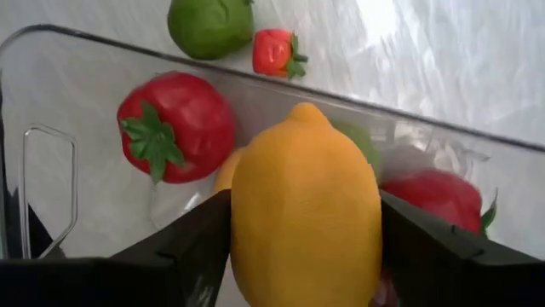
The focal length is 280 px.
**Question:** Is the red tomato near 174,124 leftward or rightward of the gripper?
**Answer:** Left

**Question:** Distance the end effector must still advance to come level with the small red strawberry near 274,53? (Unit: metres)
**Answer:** 0.08 m

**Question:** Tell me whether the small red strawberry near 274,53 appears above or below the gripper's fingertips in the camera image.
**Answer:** Above

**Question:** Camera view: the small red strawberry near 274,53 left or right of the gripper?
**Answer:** Left

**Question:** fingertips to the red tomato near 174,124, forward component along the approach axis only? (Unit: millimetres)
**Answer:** 47 mm

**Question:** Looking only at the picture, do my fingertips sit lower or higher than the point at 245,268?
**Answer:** Higher

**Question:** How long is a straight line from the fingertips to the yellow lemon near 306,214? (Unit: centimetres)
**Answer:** 3 cm

